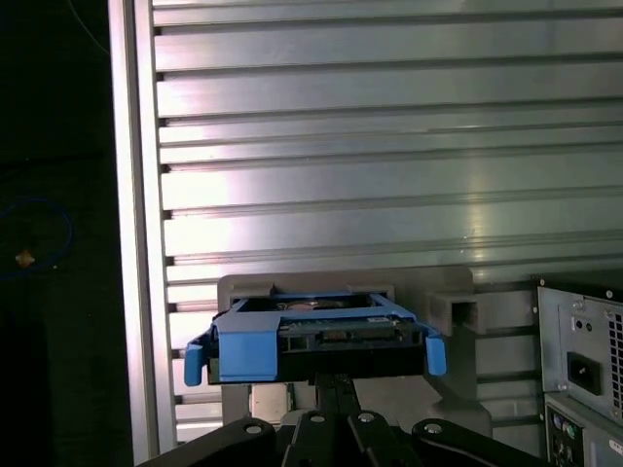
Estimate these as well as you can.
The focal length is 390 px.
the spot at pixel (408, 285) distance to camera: 33 cm
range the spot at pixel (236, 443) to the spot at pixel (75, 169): 124 cm
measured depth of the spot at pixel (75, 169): 111 cm
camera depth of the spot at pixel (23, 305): 111 cm
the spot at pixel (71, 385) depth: 111 cm
